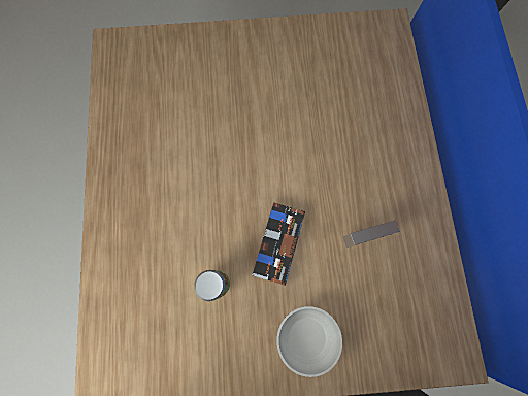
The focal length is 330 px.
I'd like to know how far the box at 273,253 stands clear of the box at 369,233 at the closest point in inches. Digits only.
4.4
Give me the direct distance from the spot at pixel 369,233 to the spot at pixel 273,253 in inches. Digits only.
9.3
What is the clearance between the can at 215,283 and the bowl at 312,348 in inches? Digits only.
5.8
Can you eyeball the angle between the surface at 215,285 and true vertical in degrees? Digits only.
90
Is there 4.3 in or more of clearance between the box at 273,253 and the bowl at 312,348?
No
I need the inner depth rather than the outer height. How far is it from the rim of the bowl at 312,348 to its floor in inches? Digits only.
1.6
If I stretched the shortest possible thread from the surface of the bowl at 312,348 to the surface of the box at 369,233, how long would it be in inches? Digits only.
6.5
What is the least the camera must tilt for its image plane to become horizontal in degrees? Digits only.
13
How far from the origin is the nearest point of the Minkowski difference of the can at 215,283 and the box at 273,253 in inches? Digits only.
2.3
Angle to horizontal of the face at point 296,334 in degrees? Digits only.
0
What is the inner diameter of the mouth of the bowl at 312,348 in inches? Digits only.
5.5
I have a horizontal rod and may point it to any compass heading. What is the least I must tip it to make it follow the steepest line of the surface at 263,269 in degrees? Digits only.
0
